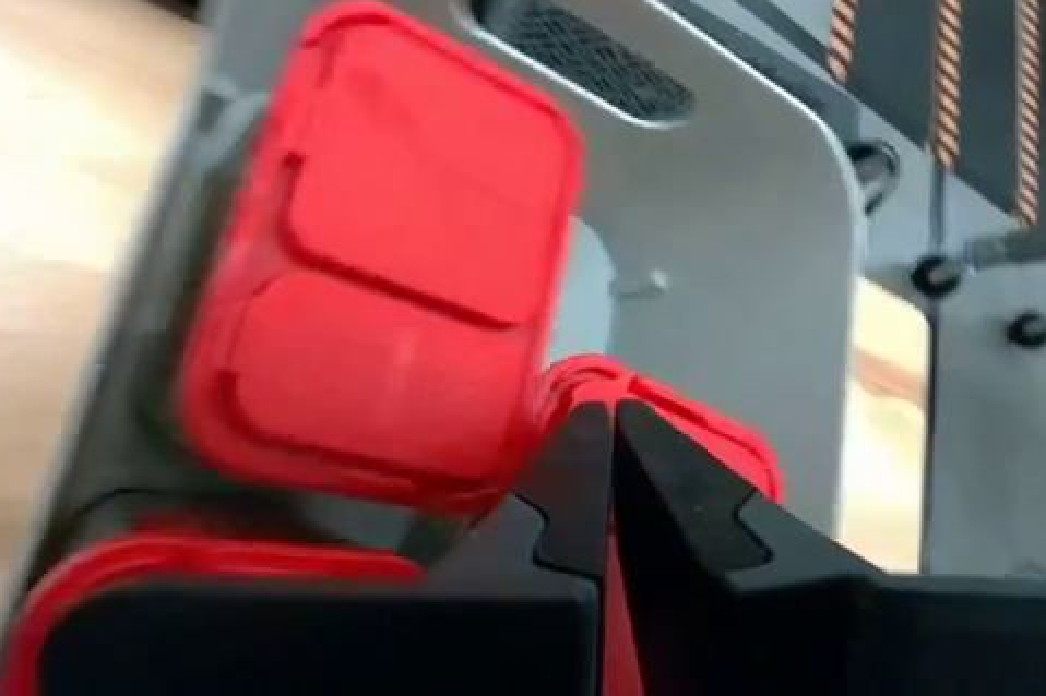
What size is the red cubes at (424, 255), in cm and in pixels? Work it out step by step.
True size ~ 6.1 cm
Opposite edges: (341, 493), (493, 63)
Apparent size = sqrt((493 - 341)**2 + (493 - 63)**2) = 456 px
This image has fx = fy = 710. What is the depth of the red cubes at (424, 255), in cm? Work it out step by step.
Depth = focal length * true size / apparent size = 710 * 6.1 / 456 = 9.5 cm
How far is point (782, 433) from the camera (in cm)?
15.1
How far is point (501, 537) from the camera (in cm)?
6.4
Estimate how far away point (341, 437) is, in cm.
8.5
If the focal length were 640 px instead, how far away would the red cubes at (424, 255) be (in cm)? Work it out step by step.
Depth = focal length * true size / apparent size = 640 * 6.1 / 456 = 8.6 cm
